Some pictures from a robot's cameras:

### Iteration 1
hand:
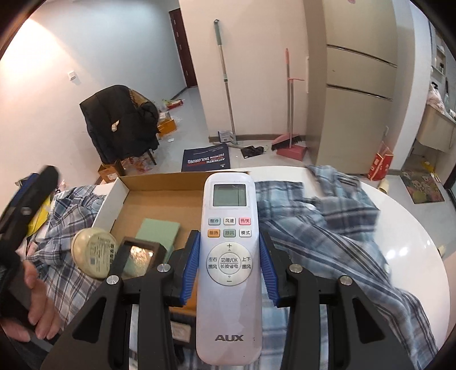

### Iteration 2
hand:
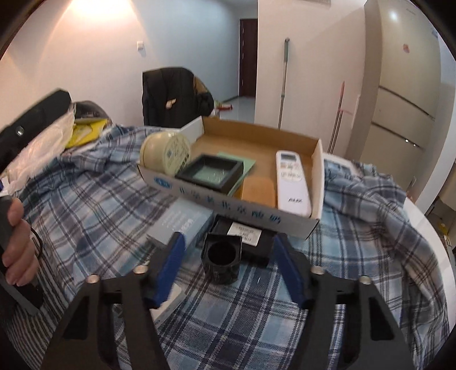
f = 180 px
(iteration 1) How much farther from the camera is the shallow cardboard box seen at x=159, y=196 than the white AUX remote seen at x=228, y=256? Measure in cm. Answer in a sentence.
From the camera, the shallow cardboard box seen at x=159, y=196 is more distant than the white AUX remote seen at x=228, y=256 by 18.0 centimeters.

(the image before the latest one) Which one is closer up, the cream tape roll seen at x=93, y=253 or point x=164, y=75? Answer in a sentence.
Comparing how far the cream tape roll seen at x=93, y=253 and point x=164, y=75 are from the camera, the nearer is the cream tape roll seen at x=93, y=253.

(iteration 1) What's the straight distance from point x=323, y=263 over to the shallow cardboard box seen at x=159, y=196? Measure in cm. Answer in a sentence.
The shallow cardboard box seen at x=159, y=196 lies at a distance from point x=323, y=263 of about 26.2 centimeters.

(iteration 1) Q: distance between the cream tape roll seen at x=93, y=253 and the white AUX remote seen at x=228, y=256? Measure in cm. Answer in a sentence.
Measured point to point, the cream tape roll seen at x=93, y=253 and the white AUX remote seen at x=228, y=256 are 18.9 centimeters apart.

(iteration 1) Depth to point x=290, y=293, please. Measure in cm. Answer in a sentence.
The z-distance from the camera to point x=290, y=293 is 6.5 centimeters.

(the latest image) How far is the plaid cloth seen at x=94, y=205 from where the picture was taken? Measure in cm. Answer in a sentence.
The distance between the lens and the plaid cloth seen at x=94, y=205 is 21.2 centimeters.

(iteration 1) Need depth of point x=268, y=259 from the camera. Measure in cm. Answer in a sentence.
The camera sees point x=268, y=259 at a depth of 9.0 centimeters.

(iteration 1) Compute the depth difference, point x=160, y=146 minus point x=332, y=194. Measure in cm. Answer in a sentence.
Compared with point x=332, y=194, point x=160, y=146 is farther from the lens by 168.0 centimeters.

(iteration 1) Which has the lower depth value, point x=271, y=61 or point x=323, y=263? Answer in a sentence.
Between point x=271, y=61 and point x=323, y=263, the one more in the foreground is point x=323, y=263.

